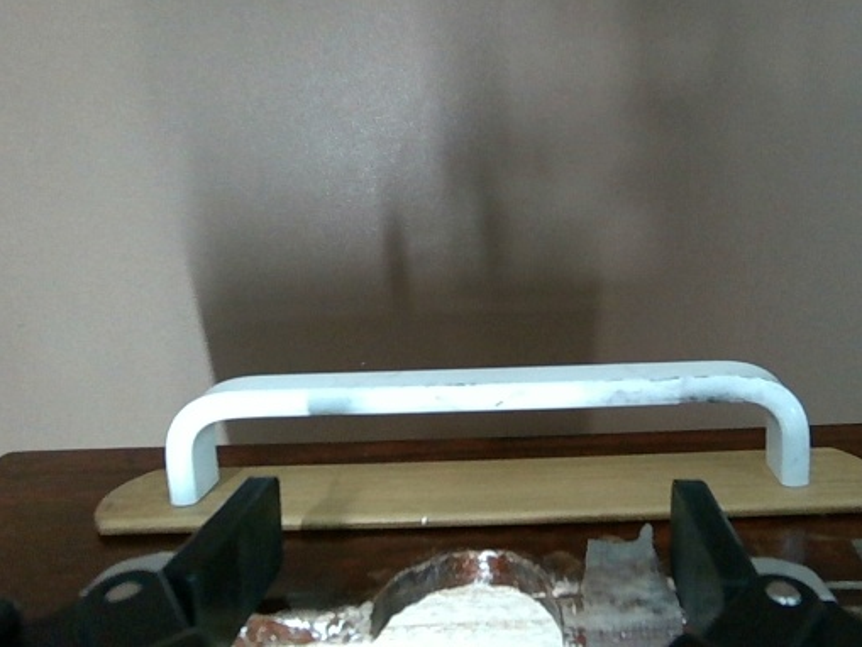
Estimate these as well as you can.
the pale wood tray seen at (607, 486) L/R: right
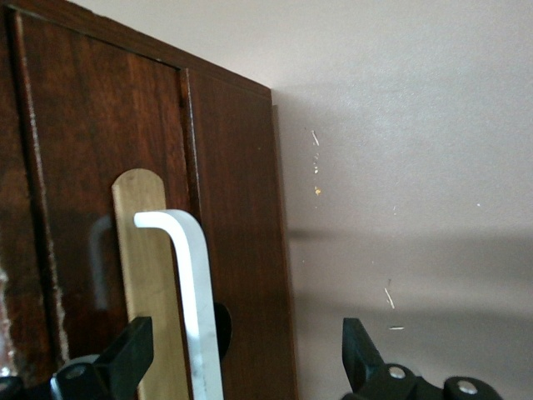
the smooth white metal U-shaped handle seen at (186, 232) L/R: left
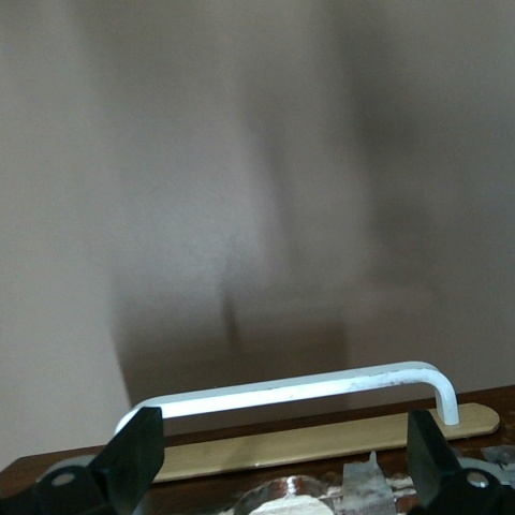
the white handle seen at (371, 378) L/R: right
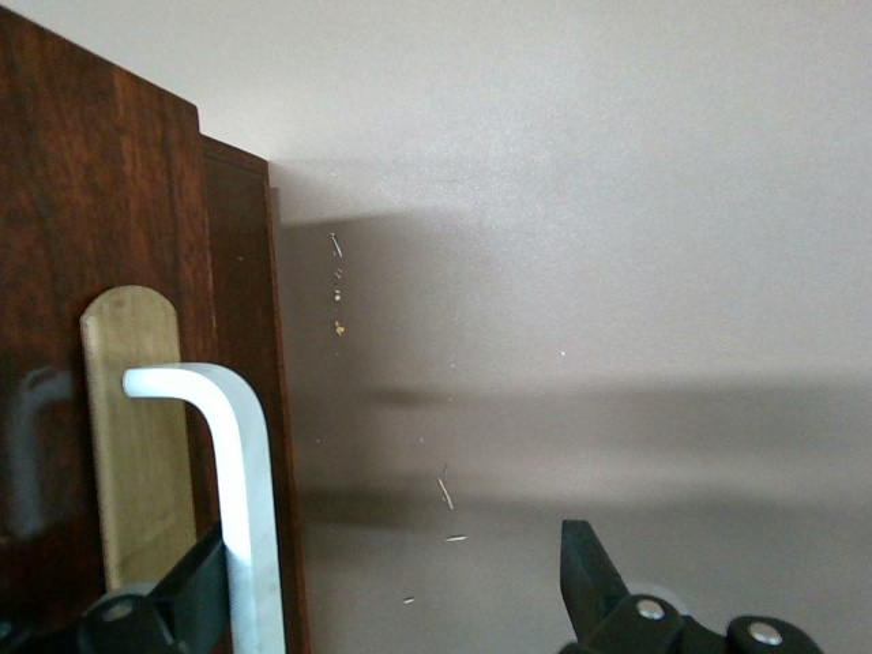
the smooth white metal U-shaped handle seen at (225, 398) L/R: left
